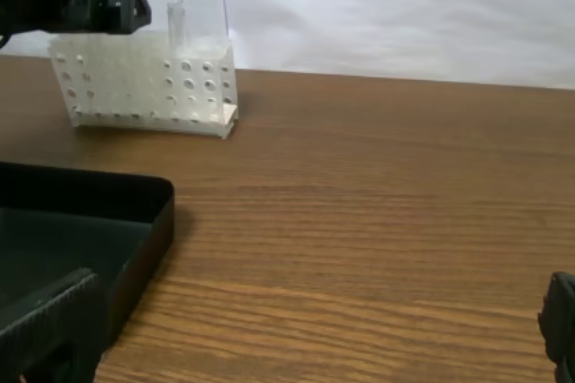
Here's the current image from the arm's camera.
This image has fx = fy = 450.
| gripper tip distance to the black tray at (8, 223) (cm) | 36.0 |
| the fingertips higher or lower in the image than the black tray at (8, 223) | lower |
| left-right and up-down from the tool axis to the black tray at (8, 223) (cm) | left by 25.5, down by 14.0 |
